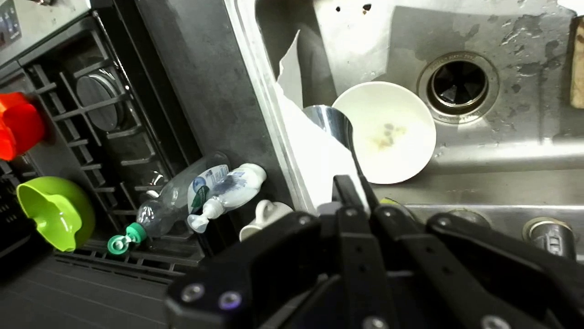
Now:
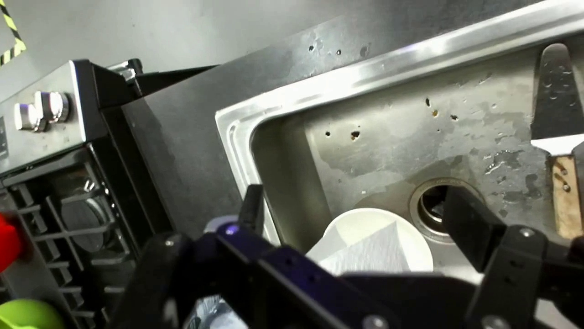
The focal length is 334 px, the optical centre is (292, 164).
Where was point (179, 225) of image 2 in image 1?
[188, 104]
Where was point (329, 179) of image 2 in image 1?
[338, 60]
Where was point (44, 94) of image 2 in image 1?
out of view
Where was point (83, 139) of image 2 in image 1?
[88, 6]
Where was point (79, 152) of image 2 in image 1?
[85, 20]
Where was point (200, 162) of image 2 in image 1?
[205, 33]
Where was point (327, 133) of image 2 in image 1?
[337, 8]
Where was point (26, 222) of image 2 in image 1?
[45, 102]
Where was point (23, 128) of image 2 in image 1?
[30, 0]
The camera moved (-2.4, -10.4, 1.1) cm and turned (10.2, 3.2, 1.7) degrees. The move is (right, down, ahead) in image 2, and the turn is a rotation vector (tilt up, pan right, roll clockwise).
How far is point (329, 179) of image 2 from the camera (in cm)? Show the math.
Match in image 1: (338, 60)
Lens distortion: small
With the camera's turn undone = (338, 60) rotated by (-10.2, -3.2, -1.7) degrees = (316, 122)
Shift in y = 122 - 179 = -57 px
Pixels from centre = 122 - 164 = -42 px
Depth = (focal length × move down - pixels from centre × move ahead) / shift = (334 × (-10.4) - (-42) × 1.1) / (-57) = (-3473.6 - (-46.2)) / (-57) = -3427.4 / (-57) = 60.1 cm
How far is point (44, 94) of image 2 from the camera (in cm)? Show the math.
Match in image 1: out of view, so can't triangulate
Depth by eye ≈ 52.8 cm
